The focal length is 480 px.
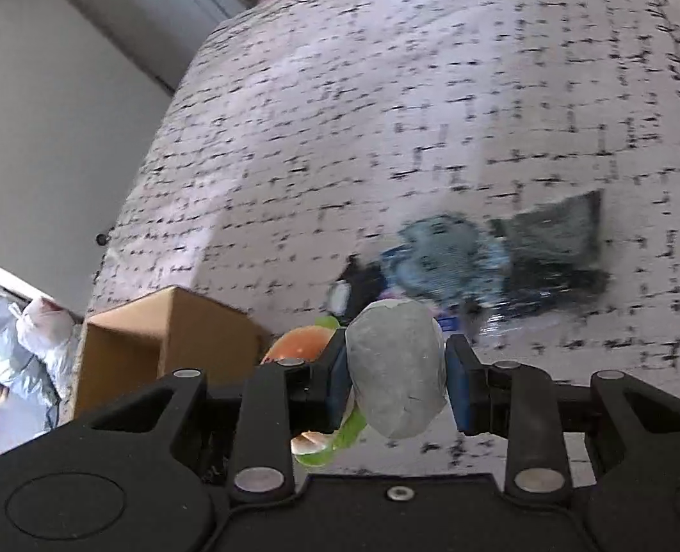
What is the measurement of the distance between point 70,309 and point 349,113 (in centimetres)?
137.2

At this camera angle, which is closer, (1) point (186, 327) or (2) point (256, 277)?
(1) point (186, 327)

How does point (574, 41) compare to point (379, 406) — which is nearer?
point (379, 406)

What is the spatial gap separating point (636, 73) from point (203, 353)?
361mm

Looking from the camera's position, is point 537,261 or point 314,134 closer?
point 537,261

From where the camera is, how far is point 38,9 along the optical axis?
1.230 metres

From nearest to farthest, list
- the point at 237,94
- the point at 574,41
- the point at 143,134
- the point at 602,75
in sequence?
the point at 602,75 < the point at 574,41 < the point at 237,94 < the point at 143,134

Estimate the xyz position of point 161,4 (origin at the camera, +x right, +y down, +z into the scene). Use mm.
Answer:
(-622, -872, 1323)

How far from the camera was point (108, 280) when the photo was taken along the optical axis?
0.583 m

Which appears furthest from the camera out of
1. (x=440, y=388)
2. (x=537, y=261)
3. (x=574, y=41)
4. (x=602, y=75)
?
(x=574, y=41)

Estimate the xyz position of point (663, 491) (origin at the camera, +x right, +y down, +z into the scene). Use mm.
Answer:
(41, 30, 48)

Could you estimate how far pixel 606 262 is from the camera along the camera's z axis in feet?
0.814

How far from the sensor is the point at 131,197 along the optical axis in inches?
25.37

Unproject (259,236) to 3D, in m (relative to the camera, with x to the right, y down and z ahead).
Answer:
(-0.075, -0.036, 0.439)

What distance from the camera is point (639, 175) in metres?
0.250

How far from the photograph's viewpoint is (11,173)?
1.234 metres

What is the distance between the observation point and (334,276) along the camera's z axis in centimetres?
35.9

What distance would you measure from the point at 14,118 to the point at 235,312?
1.420 m

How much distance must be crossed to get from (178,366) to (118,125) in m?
1.582

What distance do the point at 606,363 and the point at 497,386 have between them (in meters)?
0.170

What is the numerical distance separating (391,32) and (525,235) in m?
0.321

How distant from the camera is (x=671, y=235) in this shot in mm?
226

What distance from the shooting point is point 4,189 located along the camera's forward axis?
1.217 metres
